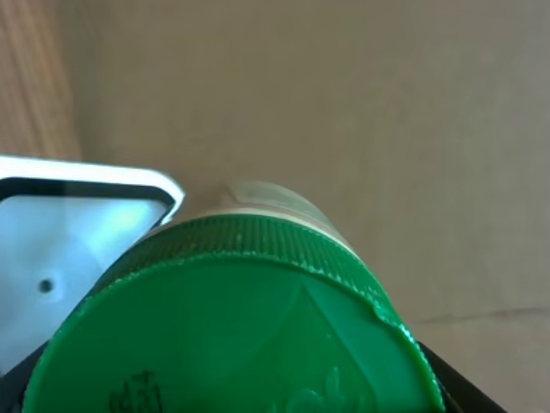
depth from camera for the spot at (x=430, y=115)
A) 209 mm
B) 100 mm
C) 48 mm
A
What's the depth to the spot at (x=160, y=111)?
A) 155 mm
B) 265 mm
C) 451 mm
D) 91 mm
B
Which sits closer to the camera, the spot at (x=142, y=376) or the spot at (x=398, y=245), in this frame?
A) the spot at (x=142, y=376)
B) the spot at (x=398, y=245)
A
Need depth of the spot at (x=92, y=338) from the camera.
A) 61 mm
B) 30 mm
A
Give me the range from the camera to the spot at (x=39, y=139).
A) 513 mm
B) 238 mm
B
